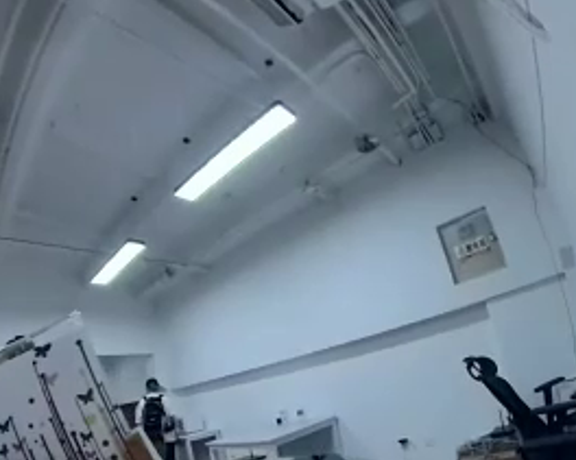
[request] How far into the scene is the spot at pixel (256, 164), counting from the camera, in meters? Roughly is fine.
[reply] ~3.2 m
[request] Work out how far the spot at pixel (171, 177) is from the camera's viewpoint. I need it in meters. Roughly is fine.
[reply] ~3.1 m
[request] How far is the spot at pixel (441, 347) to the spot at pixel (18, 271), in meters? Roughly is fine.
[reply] ~5.2 m
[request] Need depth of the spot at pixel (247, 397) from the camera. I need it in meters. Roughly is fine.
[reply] ~3.7 m
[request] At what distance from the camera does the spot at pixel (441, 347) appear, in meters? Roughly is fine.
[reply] ~2.4 m
